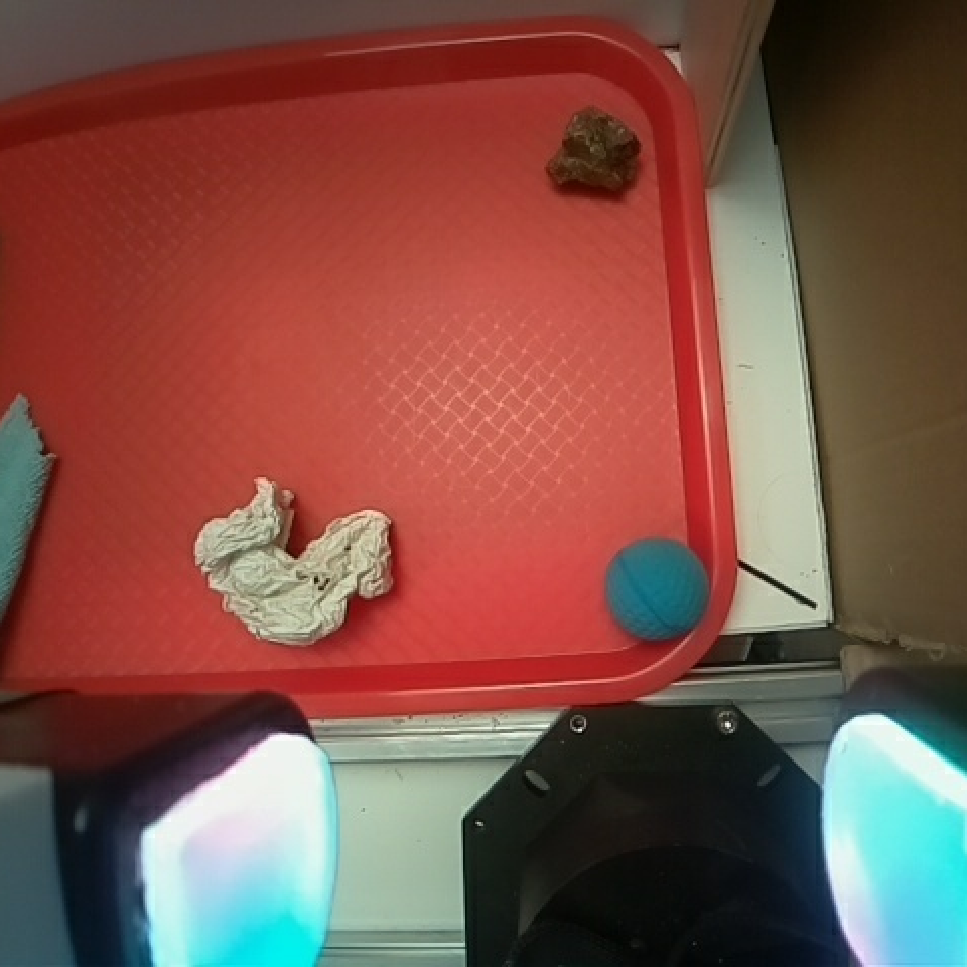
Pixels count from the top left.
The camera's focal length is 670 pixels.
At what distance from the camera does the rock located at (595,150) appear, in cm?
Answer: approx. 29.0 centimeters
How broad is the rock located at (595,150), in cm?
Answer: approx. 3.7 centimeters
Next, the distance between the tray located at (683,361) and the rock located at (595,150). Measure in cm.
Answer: approx. 10.2 centimeters
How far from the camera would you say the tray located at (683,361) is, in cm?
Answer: approx. 29.1 centimeters
